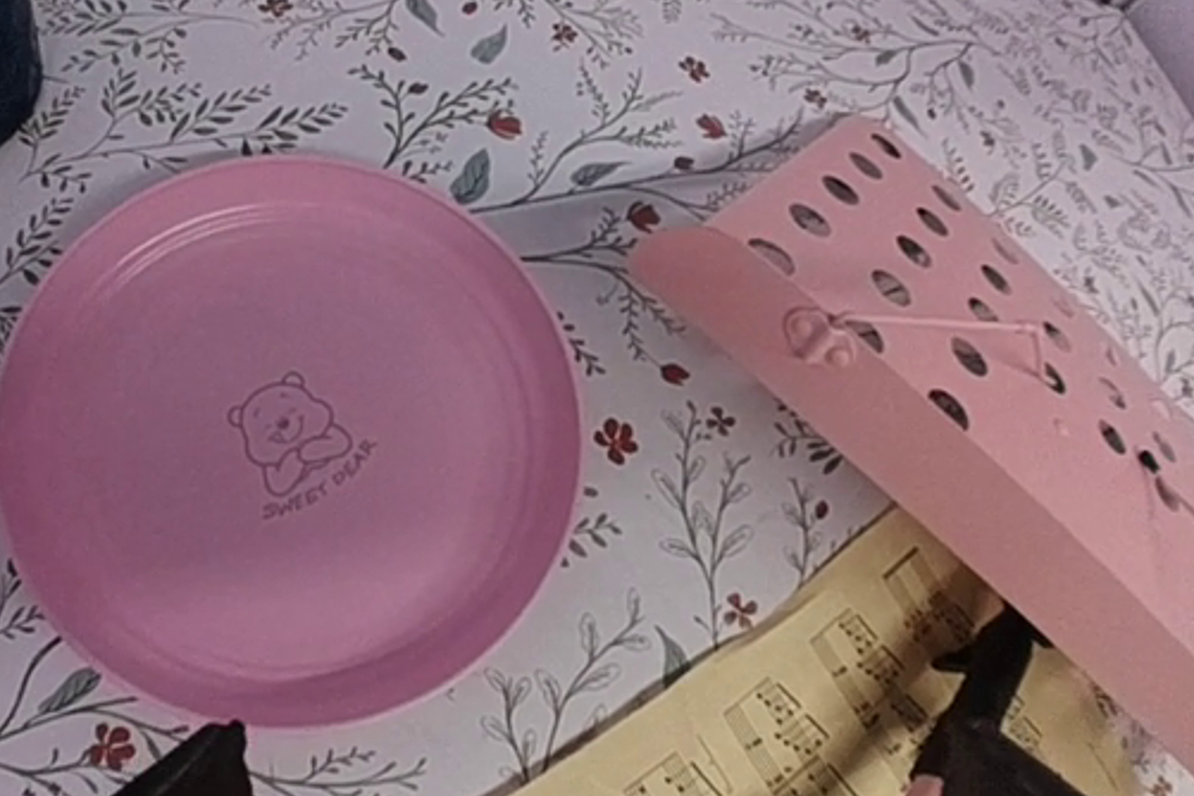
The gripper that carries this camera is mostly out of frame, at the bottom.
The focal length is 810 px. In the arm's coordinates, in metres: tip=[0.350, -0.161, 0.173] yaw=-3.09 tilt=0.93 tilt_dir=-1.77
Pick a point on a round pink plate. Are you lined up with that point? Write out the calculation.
Round pink plate: at (284, 439)
Going straight down, the gripper lands at: (430, 746)
Error right in the picture ≈ -0.056 m
Error up in the picture ≈ 0.097 m
Picture right, in the arm's axes = (cos(yaw), sin(yaw)) = (cos(-3.09), sin(-3.09)) = (-0.999, -0.052)
Picture up, in the arm's axes = (-sin(yaw), cos(yaw)) = (0.052, -0.999)
Move = error right × picture right + error up × picture up = -0.056 × (-0.999, -0.052) + 0.097 × (0.052, -0.999) = (0.061, -0.094) m
Goal = tip + move = (0.350, -0.161) + (0.061, -0.094) = (0.411, -0.255) m
Length of the move = √(0.061² + (-0.094)²) = 0.112 m
Lined up (within 0.02 m)? 0.112 ≥ 0.02, so no
